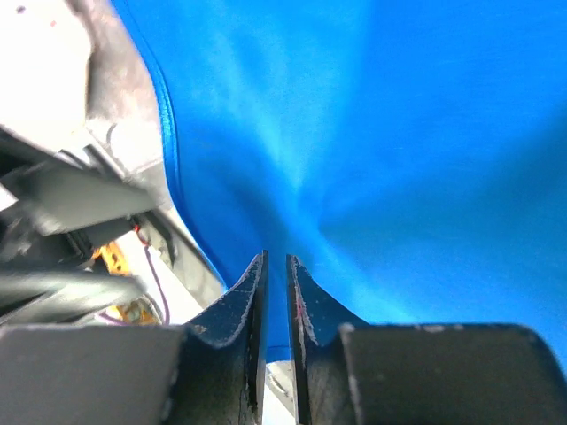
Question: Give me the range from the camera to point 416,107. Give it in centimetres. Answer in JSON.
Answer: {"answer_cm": 9.9}

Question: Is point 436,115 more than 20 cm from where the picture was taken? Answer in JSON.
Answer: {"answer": false}

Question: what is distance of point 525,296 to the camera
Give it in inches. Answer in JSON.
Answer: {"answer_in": 4.0}

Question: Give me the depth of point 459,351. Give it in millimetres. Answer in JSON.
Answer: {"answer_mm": 33}

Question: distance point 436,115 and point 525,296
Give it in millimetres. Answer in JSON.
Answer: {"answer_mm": 60}

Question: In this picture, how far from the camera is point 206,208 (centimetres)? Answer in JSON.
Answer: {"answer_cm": 21.1}

